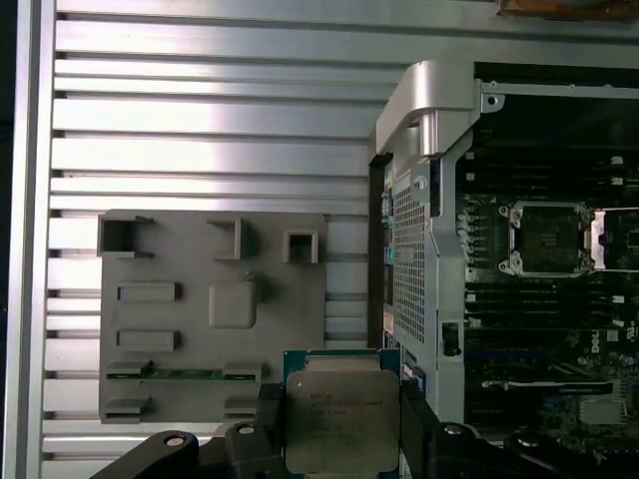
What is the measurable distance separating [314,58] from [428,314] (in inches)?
11.53

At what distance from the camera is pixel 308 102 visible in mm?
405

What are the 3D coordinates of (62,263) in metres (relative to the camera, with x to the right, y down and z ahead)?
(-0.254, 0.020, 0.390)

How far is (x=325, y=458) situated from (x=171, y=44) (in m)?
0.409

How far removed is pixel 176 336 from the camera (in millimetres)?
380

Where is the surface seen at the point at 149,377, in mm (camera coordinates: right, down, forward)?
(-157, 125, 367)

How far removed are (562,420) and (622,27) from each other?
1.378 ft

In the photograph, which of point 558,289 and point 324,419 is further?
point 558,289

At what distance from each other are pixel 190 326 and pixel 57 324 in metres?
0.133

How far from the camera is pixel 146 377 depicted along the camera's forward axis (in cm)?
36.6

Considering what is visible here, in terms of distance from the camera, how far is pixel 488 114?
243 millimetres

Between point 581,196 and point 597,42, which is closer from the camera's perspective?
point 581,196

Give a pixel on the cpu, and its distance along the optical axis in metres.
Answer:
(341,415), 0.146 metres

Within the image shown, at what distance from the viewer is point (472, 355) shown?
375mm

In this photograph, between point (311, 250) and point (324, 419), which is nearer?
point (324, 419)

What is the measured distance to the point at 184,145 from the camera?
39.8cm

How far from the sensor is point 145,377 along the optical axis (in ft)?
1.199

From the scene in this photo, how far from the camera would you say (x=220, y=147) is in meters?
0.400

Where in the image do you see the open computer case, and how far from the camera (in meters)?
(425, 99), 0.238 meters
